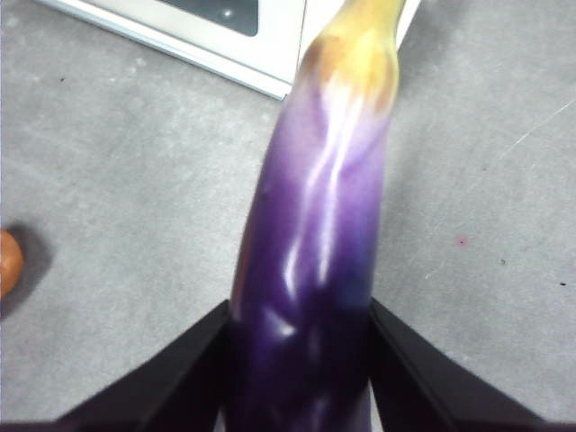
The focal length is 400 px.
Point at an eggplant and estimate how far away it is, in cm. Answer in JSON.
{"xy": [302, 281], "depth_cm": 9.0}
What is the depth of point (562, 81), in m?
0.412
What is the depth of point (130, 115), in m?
0.353
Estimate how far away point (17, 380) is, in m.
0.277
